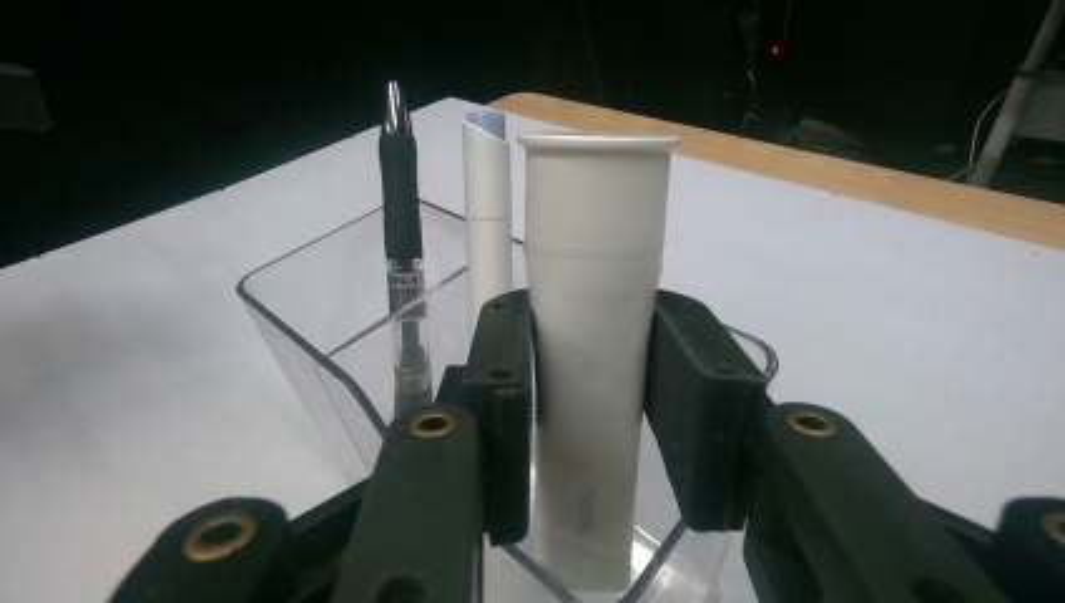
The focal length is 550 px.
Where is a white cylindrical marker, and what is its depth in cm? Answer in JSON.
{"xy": [486, 149], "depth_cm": 14.0}
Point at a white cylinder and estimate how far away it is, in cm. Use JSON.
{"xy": [596, 174], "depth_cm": 7.8}
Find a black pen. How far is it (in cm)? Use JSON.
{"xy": [398, 146], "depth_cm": 16.9}
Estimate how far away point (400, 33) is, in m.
1.068
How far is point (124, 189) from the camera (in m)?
0.789
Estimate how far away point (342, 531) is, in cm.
6.4
